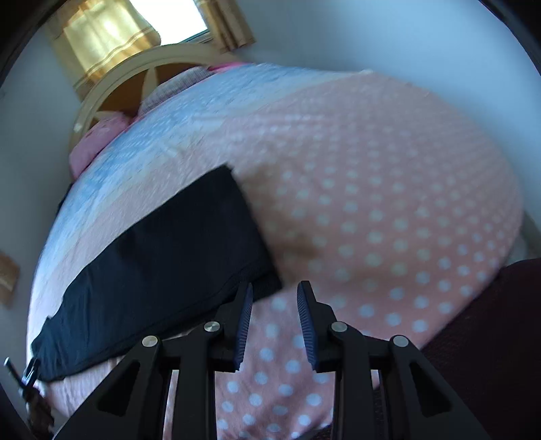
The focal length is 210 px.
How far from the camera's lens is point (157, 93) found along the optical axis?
1.071 metres

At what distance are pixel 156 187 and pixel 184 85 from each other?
48.64 inches

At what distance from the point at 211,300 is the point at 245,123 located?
294mm

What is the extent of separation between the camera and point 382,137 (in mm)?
187

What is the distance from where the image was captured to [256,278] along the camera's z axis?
0.455ft

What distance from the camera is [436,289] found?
10.6 cm

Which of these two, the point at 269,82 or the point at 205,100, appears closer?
the point at 269,82

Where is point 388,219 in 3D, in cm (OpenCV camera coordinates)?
(8.9, -1.0, 14.2)

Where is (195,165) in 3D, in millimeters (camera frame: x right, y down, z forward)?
(-117, -102, 290)

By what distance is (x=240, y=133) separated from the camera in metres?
0.292

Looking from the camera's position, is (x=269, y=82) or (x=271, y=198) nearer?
(x=271, y=198)

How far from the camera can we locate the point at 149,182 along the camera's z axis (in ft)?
1.100

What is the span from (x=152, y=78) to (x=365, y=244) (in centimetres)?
188.9

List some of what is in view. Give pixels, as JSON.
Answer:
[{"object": "dark-clothed leg", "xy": [490, 338]}]

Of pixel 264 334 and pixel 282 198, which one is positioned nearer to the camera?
pixel 264 334

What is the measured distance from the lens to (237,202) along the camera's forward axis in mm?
176

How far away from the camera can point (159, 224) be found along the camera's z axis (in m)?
0.184

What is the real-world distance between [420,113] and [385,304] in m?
0.264
